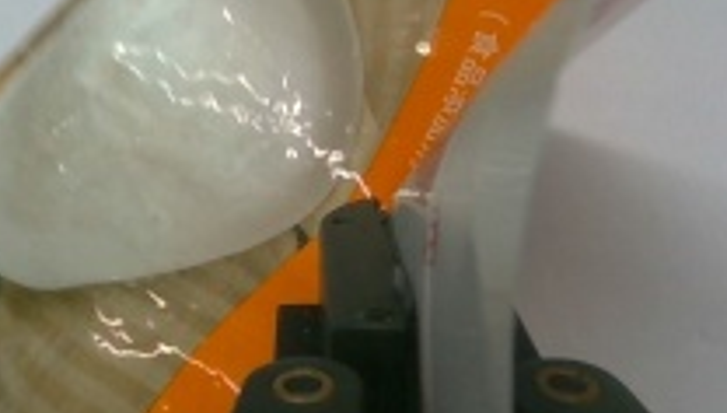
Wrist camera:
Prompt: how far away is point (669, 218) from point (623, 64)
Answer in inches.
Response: 1.5 inches.

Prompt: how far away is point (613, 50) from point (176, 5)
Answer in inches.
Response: 4.1 inches.

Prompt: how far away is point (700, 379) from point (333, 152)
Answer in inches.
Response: 3.4 inches.

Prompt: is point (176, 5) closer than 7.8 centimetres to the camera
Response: No.

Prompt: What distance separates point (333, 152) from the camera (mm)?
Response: 169 millimetres.

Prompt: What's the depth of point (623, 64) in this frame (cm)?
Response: 17.2 centimetres.

